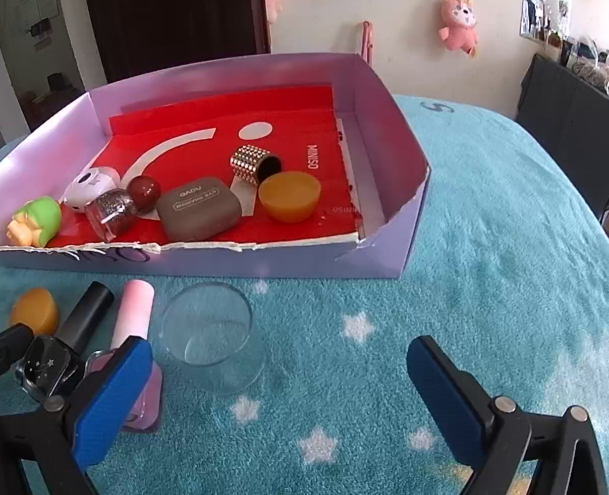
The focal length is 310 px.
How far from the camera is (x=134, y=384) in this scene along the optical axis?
0.08 m

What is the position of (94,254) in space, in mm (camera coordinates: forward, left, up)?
(129, 105, -3)

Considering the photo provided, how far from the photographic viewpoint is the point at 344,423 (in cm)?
10.9

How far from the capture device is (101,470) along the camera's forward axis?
86 mm

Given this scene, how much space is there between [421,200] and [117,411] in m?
0.13

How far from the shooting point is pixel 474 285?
151mm

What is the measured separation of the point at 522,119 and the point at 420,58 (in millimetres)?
547

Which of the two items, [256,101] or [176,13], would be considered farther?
[176,13]

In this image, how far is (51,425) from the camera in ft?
0.15

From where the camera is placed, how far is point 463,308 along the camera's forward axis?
5.60 inches

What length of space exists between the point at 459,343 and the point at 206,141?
0.26 metres

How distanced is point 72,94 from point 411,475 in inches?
173.51

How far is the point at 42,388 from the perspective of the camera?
0.305 feet

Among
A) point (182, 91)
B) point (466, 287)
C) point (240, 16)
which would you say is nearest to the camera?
point (466, 287)

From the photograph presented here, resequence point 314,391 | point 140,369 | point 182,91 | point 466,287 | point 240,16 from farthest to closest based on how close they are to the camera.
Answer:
point 240,16, point 182,91, point 466,287, point 314,391, point 140,369

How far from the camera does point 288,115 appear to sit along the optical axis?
0.935ft

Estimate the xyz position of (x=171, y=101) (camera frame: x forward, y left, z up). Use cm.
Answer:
(28.2, 13.9, 15.7)

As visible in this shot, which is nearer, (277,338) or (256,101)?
(277,338)

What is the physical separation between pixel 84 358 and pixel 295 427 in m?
0.11

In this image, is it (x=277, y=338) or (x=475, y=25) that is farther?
(x=475, y=25)

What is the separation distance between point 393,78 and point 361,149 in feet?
3.51

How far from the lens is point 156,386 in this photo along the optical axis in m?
0.11

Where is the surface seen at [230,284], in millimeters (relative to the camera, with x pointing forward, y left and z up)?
(146, 36, -18)
